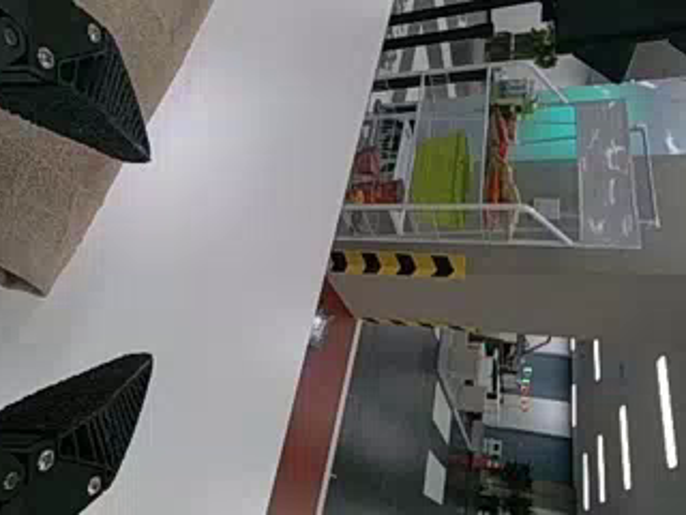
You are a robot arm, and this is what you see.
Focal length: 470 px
est. distance the surface at [378, 89] to the black-and-yellow strip located at [399, 262]: 0.89m.
est. distance the surface at [453, 174] to the surface at [296, 50]: 1.29m.
est. distance the surface at [241, 26] to the surface at [526, 492]: 12.86m.
est. distance the surface at [678, 127] to the surface at [537, 123]: 0.71m.
closer to viewer the black-and-yellow strip located at [399, 262] vs the surface at [526, 492]: The black-and-yellow strip located at [399, 262].
nearest to cam (the surface at [296, 50]|the surface at [537, 123]): The surface at [296, 50].
viewer distance to the surface at [678, 127]: 2.38m.
larger camera distance the surface at [378, 89] or the surface at [241, 26]: The surface at [378, 89].
